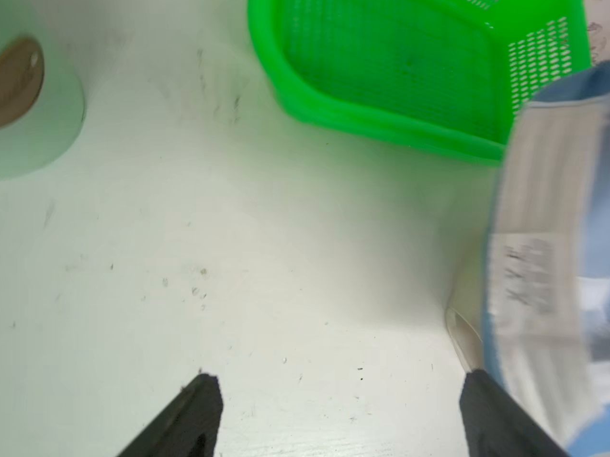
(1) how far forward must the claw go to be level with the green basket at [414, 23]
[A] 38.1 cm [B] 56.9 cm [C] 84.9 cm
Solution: A
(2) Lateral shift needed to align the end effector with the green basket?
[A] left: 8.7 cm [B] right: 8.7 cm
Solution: B
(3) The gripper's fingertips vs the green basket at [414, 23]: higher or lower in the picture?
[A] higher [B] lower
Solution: B
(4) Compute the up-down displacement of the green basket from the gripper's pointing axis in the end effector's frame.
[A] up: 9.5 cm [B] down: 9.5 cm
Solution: A
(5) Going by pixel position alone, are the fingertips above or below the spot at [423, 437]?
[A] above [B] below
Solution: A
